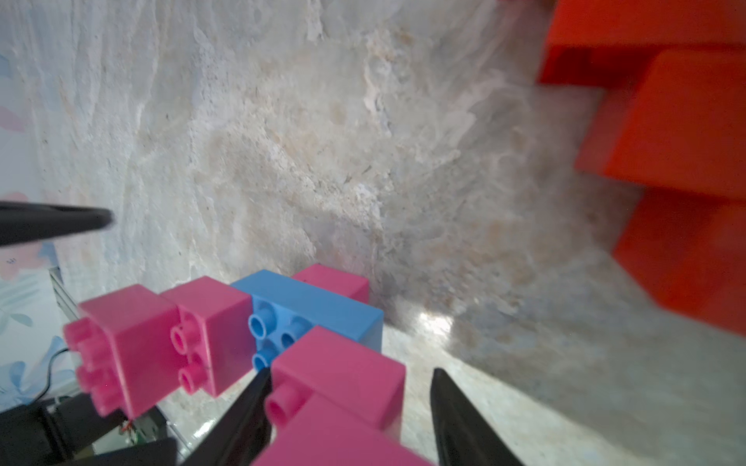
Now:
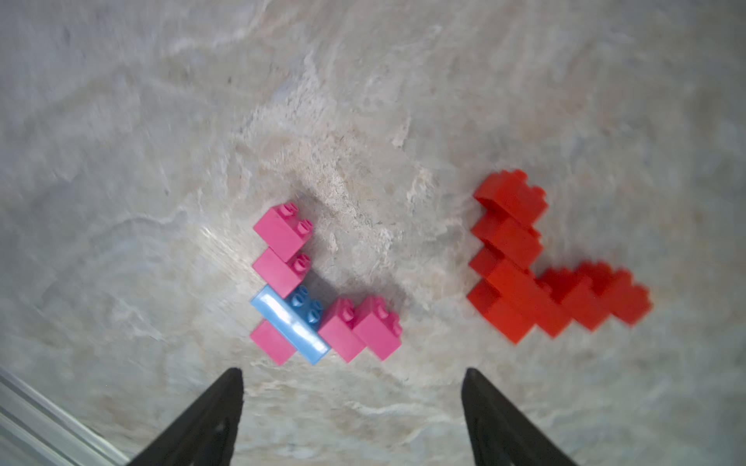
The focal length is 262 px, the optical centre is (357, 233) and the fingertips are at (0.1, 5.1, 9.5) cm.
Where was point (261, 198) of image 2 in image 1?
[228, 222]
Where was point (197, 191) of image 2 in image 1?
[192, 242]
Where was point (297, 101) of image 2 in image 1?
[207, 87]
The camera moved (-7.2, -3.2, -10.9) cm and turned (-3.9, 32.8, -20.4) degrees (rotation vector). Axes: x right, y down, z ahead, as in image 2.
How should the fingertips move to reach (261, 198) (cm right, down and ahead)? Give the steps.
In image 1: (228, 222)
Lens distortion: small
With the camera's turn undone = (228, 222) rotated by (3.9, -32.8, 20.4) degrees = (-48, 72)
Disparity in x = -48 − 261 = -309 px
Pixels from centre = -48 − 357 = -405 px
Depth = (focal length × move right − pixels from centre × move ahead) ÷ disparity = (262 × (-7.2) − (-405) × (-10.9)) ÷ (-309) = (-1886.4 − 4414.5) ÷ (-309) = -6300.9 ÷ (-309) = 20.4 cm
Right of the camera ≈ -7.5 cm
Down from the camera ≈ -2.5 cm
Offset = (right, down, depth) − fingertips = (-7.5, -2.5, 20.4) − (0.1, 5.1, 9.5) = (-7.6, -7.6, 10.9) cm
Between the fingers? no
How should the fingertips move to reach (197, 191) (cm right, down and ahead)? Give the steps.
In image 1: (192, 242)
Lens distortion: small
With the camera's turn undone = (192, 242) rotated by (3.9, -32.8, 20.4) degrees = (-181, 62)
Disparity in x = -181 − 197 = -378 px
Pixels from centre = -181 − 357 = -538 px
Depth = (focal length × move right − pixels from centre × move ahead) ÷ disparity = (262 × (-7.2) − (-538) × (-10.9)) ÷ (-378) = (-1886.4 − 5864.2) ÷ (-378) = -7750.6 ÷ (-378) = 20.5 cm
Right of the camera ≈ -12.5 cm
Down from the camera ≈ -3.1 cm
Offset = (right, down, depth) − fingertips = (-12.5, -3.1, 20.5) − (0.1, 5.1, 9.5) = (-12.6, -8.2, 11.0) cm
Between the fingers? no
